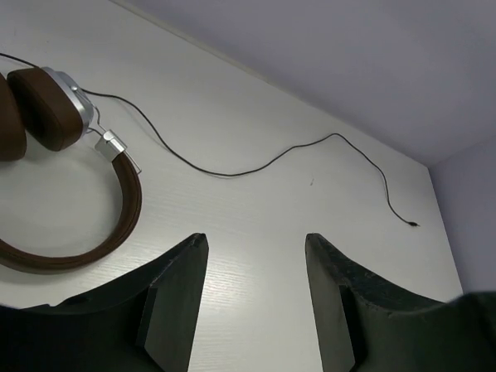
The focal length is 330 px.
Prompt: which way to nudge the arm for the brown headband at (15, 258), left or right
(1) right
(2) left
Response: (2)

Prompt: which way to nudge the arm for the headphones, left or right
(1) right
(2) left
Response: (2)

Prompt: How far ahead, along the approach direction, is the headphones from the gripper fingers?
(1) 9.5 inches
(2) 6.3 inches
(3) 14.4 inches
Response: (2)

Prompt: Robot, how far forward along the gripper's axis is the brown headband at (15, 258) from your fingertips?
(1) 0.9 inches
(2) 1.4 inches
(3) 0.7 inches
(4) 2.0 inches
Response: (4)

